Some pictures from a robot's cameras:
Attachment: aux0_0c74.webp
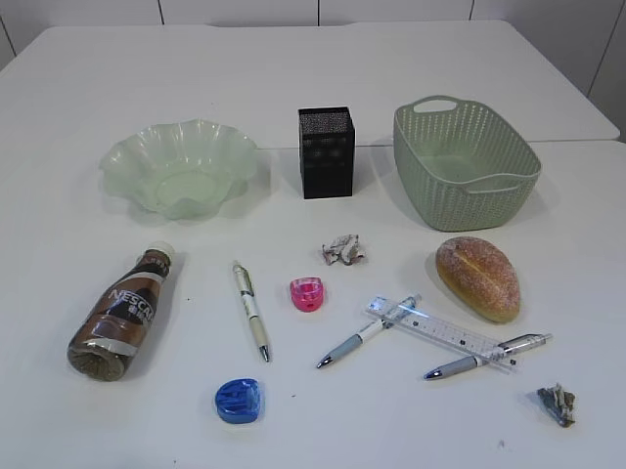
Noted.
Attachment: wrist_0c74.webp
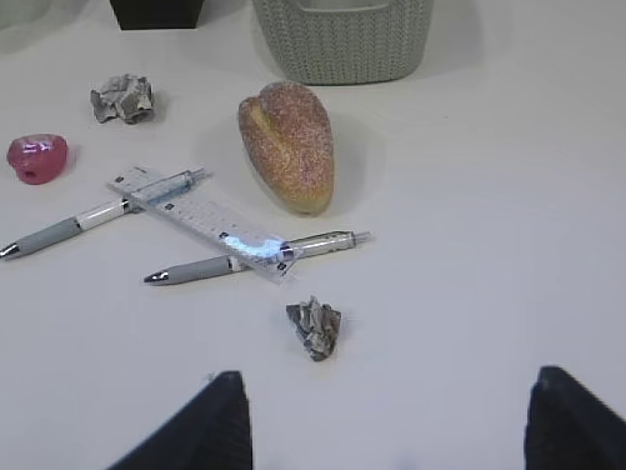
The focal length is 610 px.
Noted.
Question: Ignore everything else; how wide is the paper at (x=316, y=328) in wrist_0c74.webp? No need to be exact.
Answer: In reality, the paper at (x=316, y=328) in wrist_0c74.webp is 28 millimeters wide.

